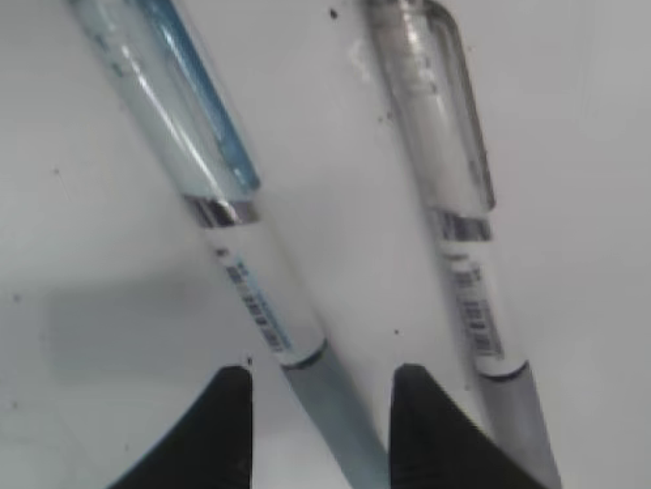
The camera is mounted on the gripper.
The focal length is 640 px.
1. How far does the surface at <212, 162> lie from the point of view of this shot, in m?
Approx. 0.122m.
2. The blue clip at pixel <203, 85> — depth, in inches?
Approx. 4.7in.
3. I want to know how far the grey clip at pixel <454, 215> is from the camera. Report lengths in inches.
Approx. 5.1in.
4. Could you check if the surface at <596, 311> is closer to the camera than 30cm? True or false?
True.
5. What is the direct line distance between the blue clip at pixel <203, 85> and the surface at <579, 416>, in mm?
Approx. 119mm.
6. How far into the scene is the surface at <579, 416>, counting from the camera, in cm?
Approx. 16.1cm.
